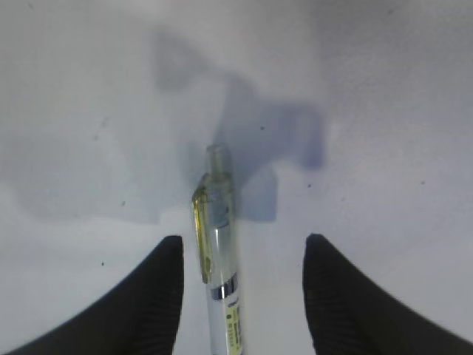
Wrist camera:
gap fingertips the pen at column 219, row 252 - 21 mm
